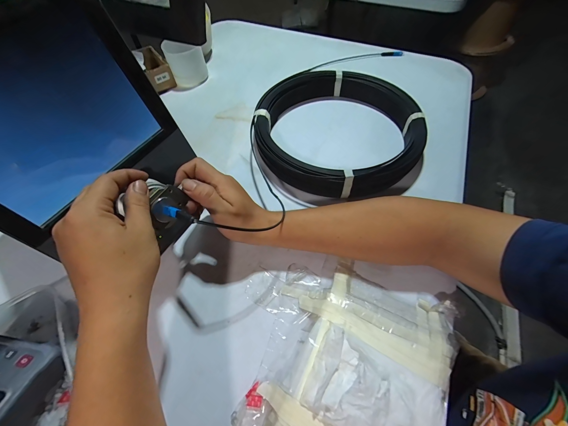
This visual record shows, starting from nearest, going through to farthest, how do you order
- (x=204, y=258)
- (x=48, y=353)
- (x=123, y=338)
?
(x=123, y=338) < (x=48, y=353) < (x=204, y=258)

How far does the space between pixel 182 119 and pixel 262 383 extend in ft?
1.59

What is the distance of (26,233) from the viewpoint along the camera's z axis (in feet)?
0.72

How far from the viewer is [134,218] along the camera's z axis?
0.23 meters

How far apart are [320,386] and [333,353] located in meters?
0.03

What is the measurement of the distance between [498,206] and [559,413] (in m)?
1.44

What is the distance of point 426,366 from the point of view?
0.25 m

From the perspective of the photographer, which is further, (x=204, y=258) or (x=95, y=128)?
(x=204, y=258)

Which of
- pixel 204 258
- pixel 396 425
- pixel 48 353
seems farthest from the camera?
pixel 204 258

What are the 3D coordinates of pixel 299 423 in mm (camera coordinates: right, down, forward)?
(14, 195, 227)

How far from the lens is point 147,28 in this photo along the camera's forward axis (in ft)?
1.04

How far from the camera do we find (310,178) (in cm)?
37.4

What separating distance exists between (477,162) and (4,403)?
1.89m

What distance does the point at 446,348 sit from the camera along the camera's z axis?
259 mm

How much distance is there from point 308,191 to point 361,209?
0.11m

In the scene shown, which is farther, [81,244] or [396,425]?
[396,425]

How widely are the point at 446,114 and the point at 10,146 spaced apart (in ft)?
2.47

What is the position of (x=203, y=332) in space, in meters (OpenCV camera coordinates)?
(-0.099, 0.147, 0.299)

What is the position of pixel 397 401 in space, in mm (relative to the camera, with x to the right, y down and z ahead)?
(105, 175, 226)

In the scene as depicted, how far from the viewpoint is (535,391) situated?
229 millimetres

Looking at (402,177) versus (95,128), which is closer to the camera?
(95,128)

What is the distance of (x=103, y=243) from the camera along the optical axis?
0.20 metres

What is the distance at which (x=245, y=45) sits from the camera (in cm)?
63.9
